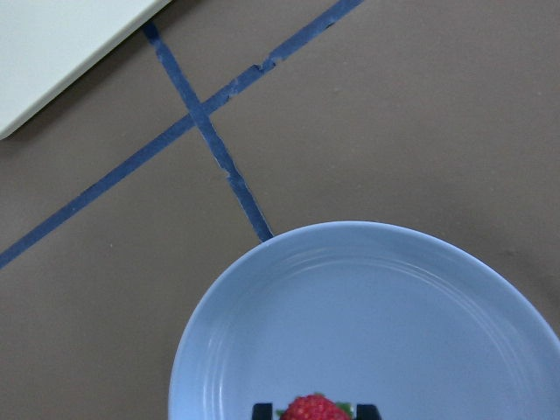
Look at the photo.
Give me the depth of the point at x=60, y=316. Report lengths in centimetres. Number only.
26.5

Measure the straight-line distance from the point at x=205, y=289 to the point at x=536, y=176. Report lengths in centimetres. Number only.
18.5

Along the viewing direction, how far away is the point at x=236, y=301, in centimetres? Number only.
21.2

